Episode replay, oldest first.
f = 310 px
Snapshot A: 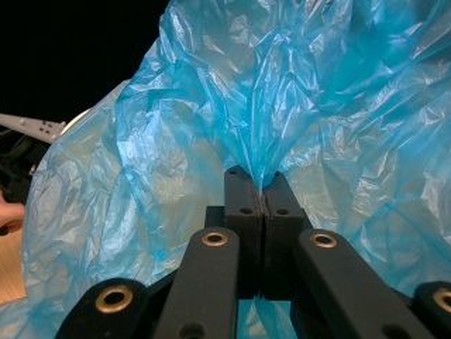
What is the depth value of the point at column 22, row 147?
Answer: 34.8 cm.
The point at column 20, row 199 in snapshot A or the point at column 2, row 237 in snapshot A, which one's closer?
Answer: The point at column 20, row 199 in snapshot A.
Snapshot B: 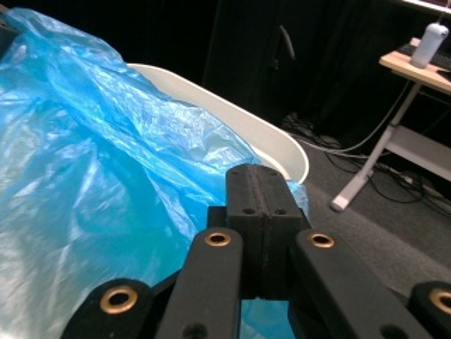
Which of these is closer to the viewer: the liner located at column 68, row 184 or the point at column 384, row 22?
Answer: The liner located at column 68, row 184.
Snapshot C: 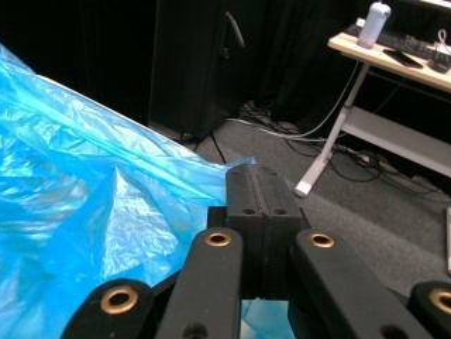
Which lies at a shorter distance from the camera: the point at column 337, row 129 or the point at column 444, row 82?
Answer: The point at column 444, row 82.
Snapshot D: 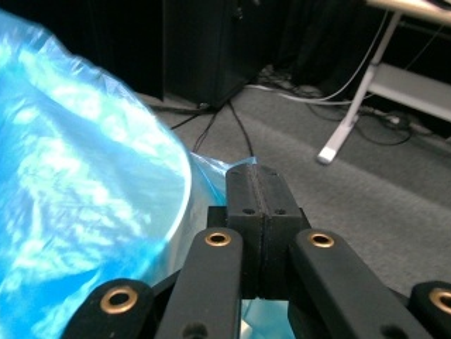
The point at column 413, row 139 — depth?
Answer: 167.7 cm.
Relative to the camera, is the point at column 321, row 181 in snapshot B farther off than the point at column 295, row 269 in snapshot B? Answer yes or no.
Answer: Yes.
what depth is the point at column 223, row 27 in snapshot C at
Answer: 131.6 cm.
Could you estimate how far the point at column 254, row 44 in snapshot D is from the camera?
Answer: 165.9 cm.
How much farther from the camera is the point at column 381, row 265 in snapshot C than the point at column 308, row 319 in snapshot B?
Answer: 121.9 cm.
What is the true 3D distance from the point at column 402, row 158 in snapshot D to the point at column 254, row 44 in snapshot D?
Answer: 97.4 cm.
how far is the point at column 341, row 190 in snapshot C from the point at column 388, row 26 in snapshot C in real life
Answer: 83.0 cm.
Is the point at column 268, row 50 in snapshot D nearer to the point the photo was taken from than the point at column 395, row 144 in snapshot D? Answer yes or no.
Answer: No.
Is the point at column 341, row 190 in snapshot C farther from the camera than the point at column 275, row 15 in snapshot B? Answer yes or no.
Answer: Yes.
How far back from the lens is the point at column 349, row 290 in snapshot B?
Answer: 5.6 cm.
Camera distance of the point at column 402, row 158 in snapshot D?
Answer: 154.6 cm.
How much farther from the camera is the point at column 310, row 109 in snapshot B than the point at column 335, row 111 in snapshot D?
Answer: 29.8 cm.
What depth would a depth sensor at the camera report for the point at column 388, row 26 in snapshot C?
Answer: 145.7 cm.
